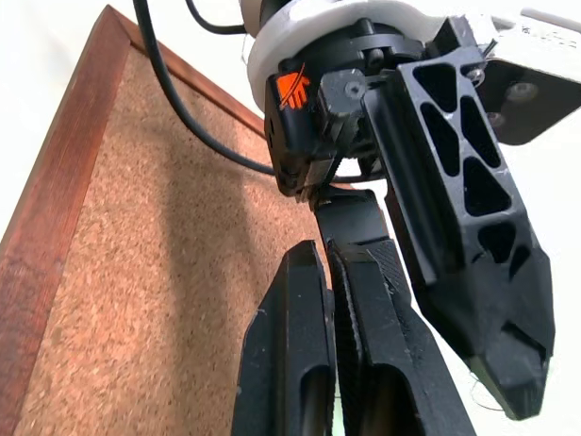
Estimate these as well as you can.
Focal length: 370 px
point (384, 92) distance to camera ... 9.7 centimetres
estimated 3D distance, point (372, 356) to point (176, 57) ... 20.9 centimetres
direct distance point (409, 8)–point (140, 124) ... 12.8 centimetres
